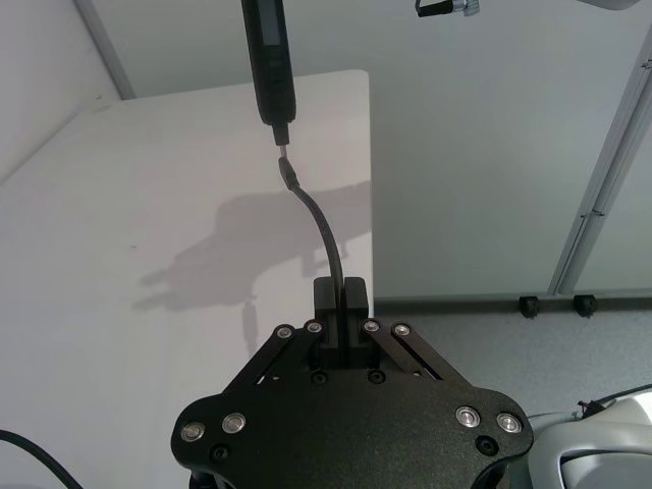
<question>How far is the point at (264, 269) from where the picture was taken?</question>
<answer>Approximately 0.419 m.</answer>
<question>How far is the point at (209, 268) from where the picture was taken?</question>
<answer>Approximately 0.426 m.</answer>
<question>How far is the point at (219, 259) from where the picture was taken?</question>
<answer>Approximately 0.436 m.</answer>
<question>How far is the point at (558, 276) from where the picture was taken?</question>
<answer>Approximately 1.157 m.</answer>
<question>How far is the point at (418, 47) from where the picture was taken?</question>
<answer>Approximately 0.775 m.</answer>
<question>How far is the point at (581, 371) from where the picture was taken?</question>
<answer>Approximately 1.134 m.</answer>
